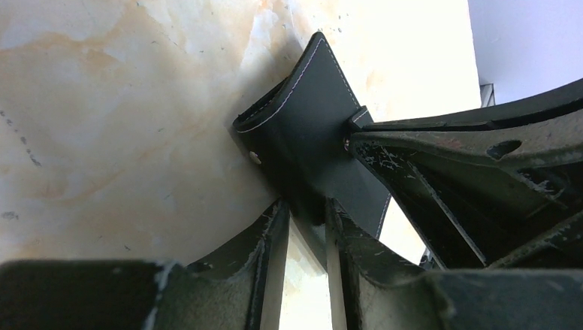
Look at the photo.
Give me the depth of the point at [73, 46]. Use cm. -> 9.2 cm, roughly.
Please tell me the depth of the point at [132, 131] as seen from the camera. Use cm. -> Estimated at 10.4 cm.
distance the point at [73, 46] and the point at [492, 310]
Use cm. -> My estimate is 11.1 cm.
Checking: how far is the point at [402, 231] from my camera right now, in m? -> About 0.265 m from the camera.
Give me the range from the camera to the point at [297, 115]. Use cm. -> I'd estimate 13.8 cm.
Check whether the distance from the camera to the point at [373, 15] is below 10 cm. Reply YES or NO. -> NO
